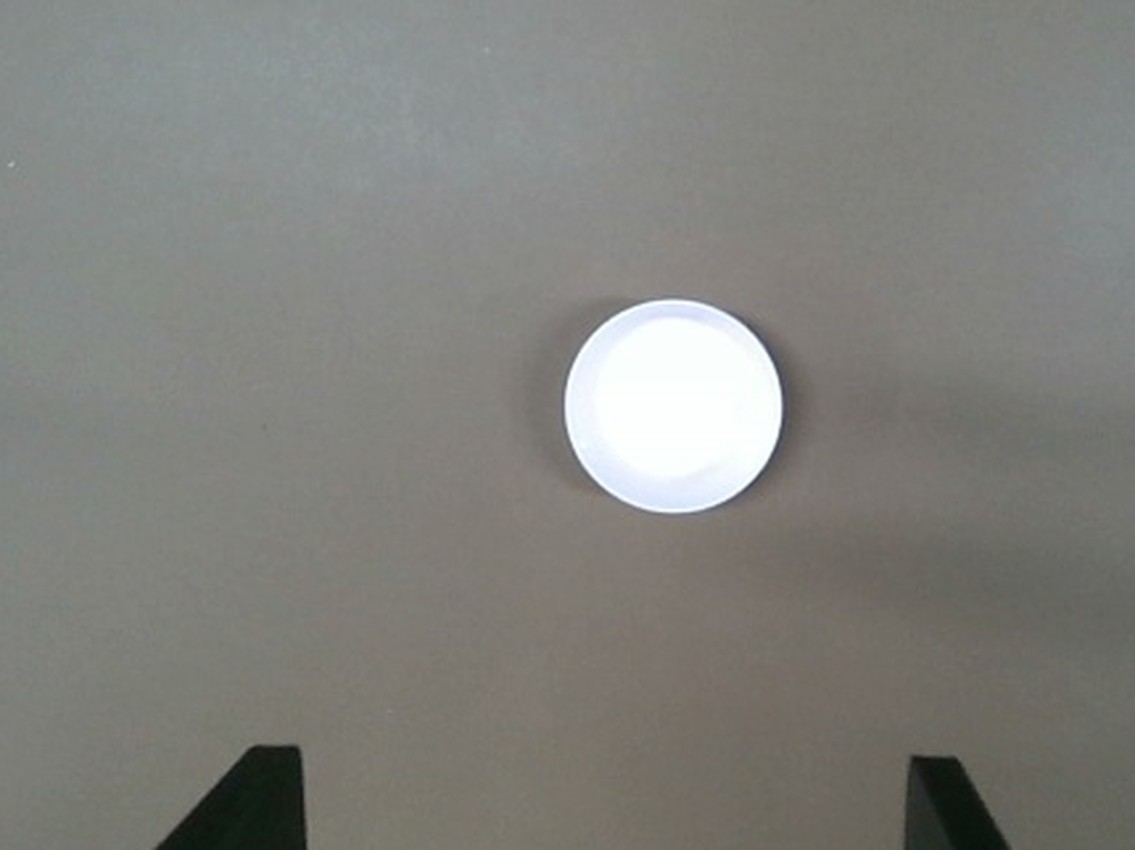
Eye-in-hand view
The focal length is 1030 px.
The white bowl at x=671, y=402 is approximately 4.8in in width.
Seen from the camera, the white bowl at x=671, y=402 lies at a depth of 23.9in.
